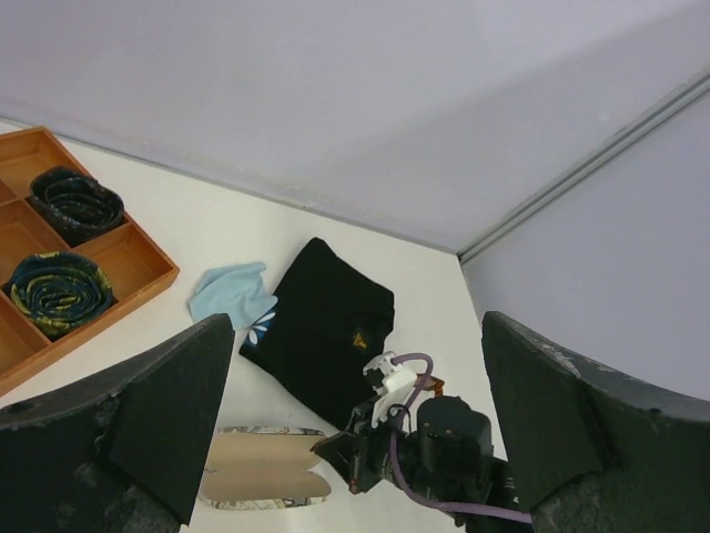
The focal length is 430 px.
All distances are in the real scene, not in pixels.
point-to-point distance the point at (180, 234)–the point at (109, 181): 4.9 inches
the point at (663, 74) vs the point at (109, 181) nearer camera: the point at (109, 181)
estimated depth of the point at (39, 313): 17.6 inches
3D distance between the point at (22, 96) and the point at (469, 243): 35.9 inches
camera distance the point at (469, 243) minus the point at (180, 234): 17.4 inches
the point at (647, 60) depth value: 28.2 inches
